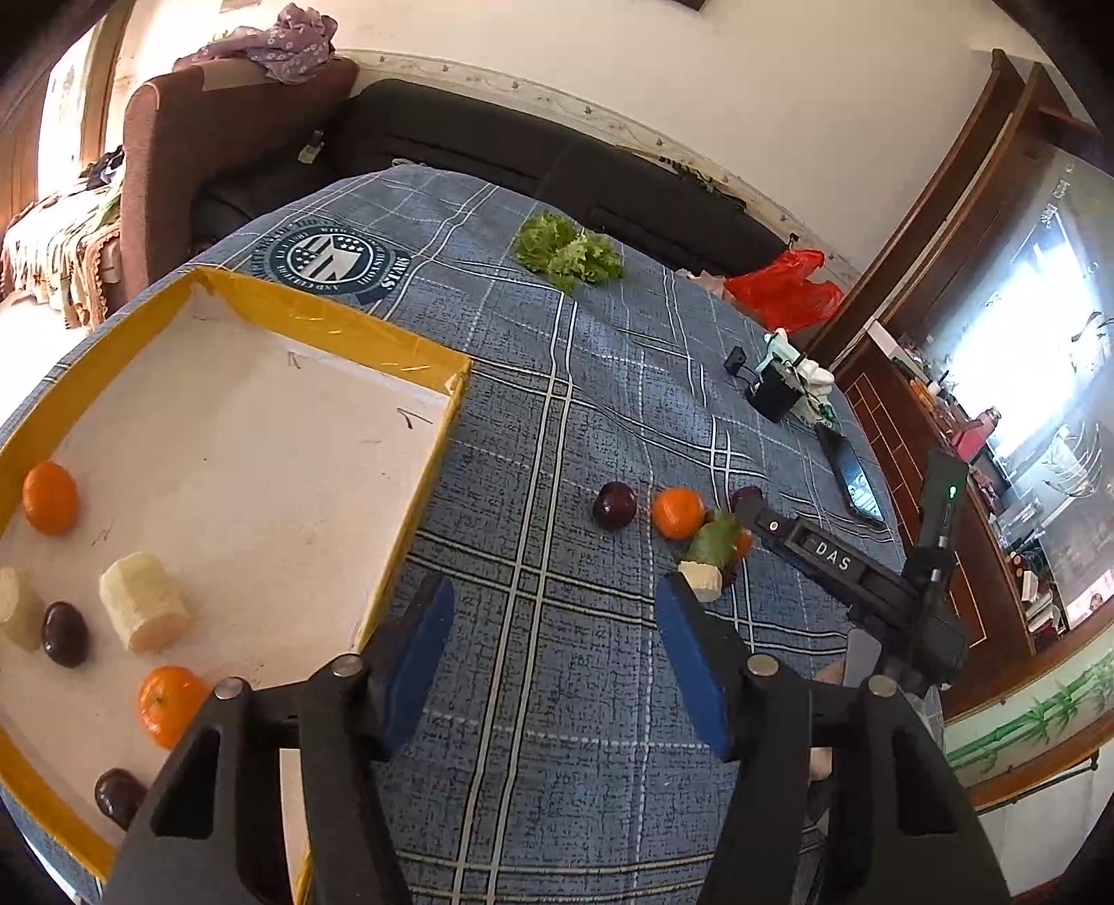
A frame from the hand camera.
1. Scanning the picture right to left like Arabic text, which would you reach first, the phone or the dark purple fruit at column 617, row 504?
the phone
2. In a nearest-first ordering of the dark purple fruit at column 617, row 504 and the phone by distance from the camera, would placing the phone first be correct or wrong?
wrong
3. If a robot used the dark purple fruit at column 617, row 504's position as its estimate of where the phone is, which way would that estimate be off in the image, left or right?
left
4. On a centred gripper, which side is a bumper pad against the red bag at column 779, row 294 least needed, right or left?
left
